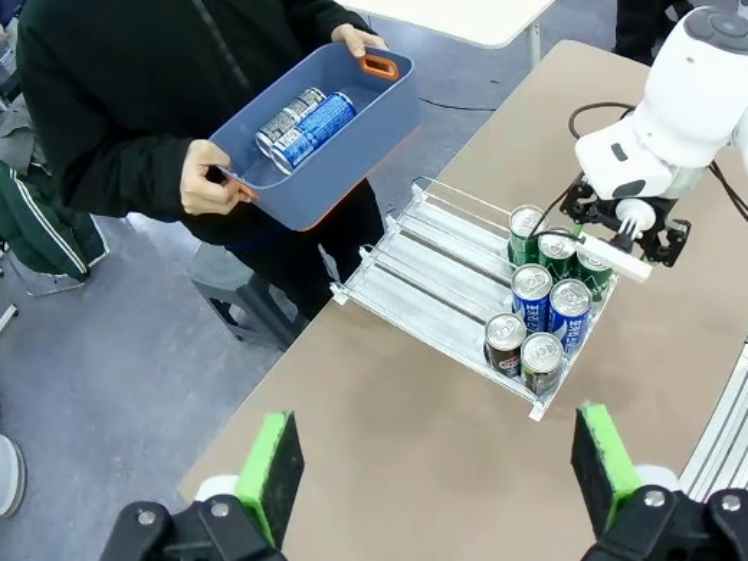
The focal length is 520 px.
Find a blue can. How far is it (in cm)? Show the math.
Pixel: (568, 317)
Opposite edges: (550, 317), (590, 317)
Size in the image = 590 - 550 = 40 px
Actual size: about 5.1 cm
Distance from the camera = focal length * actual size / size in the image = 520 * 5.1 / 40 = 66.3 cm
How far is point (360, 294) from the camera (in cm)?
82.7
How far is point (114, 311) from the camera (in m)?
2.00
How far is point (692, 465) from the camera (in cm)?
72.6
